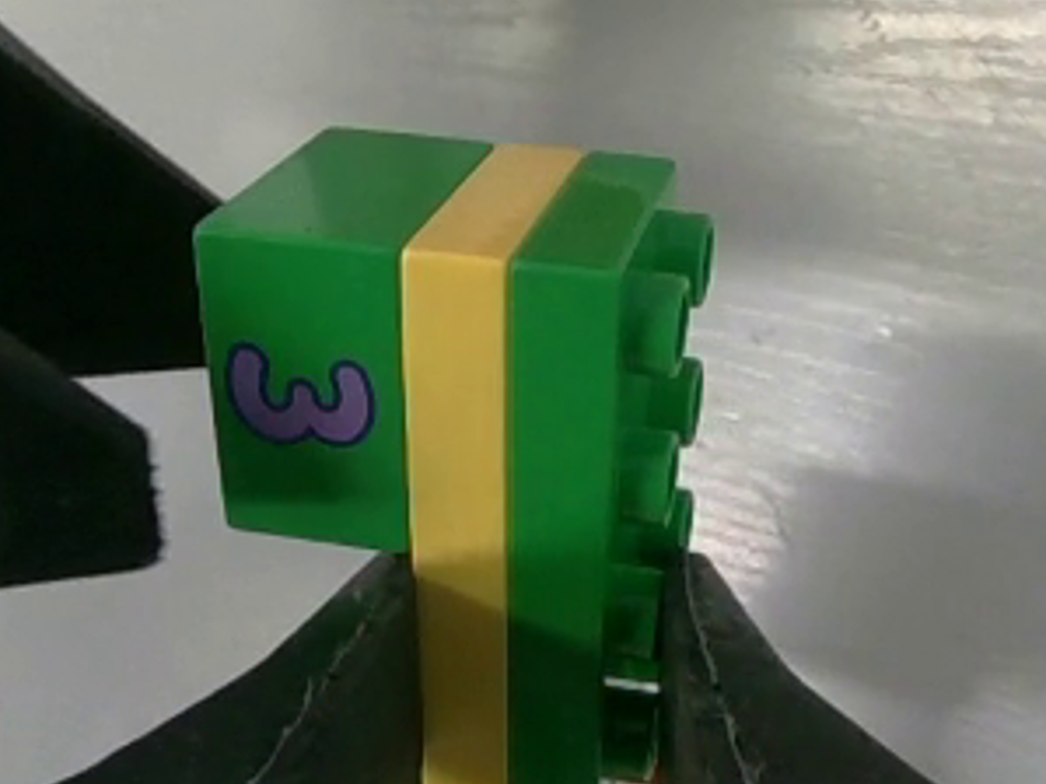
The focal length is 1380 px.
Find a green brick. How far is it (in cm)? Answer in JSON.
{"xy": [302, 257], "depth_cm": 12.1}
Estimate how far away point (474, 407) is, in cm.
12.4
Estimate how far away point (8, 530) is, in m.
0.114
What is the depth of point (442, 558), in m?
0.133
